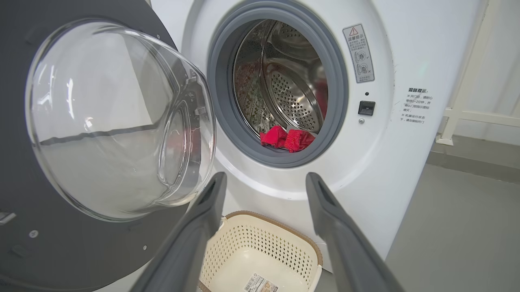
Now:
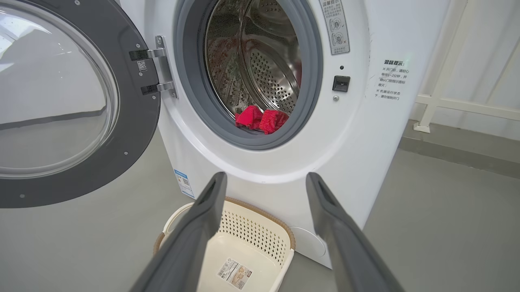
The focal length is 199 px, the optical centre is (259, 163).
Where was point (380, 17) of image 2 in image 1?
[403, 50]
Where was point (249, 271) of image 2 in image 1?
[275, 287]
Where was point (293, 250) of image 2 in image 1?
[321, 266]
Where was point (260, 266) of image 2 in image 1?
[286, 282]
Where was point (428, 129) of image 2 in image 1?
[451, 142]
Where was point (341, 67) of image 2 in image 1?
[366, 93]
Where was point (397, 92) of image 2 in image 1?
[421, 116]
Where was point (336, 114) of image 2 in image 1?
[362, 135]
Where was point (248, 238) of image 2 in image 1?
[273, 253]
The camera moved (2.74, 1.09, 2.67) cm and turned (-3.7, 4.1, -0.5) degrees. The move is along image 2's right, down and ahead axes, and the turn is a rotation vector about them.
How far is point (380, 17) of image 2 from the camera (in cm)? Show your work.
Same point in image 1: (403, 50)
Lens distortion: too large to triangulate
Depth by eye ≈ 21.7 cm
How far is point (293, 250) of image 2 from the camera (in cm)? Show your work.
Same point in image 1: (321, 266)
Lens distortion: small
Without the rotation = (321, 266) rotated by (3.7, -4.1, 0.5) degrees = (303, 249)
Disparity in x = 303 − 293 = 10 px
Pixels from centre = 303 − 259 = 44 px
Depth = (focal length × move right − pixels from centre × move ahead) ÷ disparity = (199 × 2.74 − 44 × 2.67) ÷ 10 = (545.26 − 117.48) ÷ 10 = 427.78 ÷ 10 = 42.8 cm
